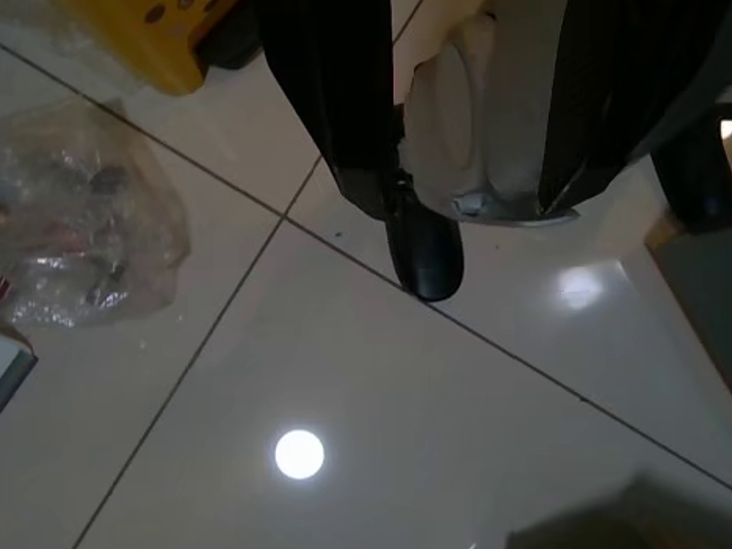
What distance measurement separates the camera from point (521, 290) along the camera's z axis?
2.096 ft

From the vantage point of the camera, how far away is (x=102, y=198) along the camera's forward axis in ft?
1.915

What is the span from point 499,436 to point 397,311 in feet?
0.550

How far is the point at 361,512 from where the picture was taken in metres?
0.630

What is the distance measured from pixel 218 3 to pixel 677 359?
56.9 centimetres

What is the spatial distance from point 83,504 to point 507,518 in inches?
16.63

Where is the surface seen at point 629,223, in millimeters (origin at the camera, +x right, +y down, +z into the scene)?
(279, -54, 638)

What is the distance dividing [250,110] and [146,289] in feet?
0.670

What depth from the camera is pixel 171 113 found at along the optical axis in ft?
2.082

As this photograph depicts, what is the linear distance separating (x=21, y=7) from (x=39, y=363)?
1.143 feet

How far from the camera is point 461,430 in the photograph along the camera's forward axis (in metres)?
0.635

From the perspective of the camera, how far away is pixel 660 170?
2.093 ft

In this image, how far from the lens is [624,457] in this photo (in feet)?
2.085

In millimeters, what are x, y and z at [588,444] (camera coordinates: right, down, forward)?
(234, 179, 635)

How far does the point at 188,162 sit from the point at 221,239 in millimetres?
83

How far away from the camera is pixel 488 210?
285 millimetres

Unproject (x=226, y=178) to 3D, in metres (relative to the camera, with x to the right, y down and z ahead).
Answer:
(-0.138, -0.096, 0.636)

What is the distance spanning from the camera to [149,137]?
24.93 inches
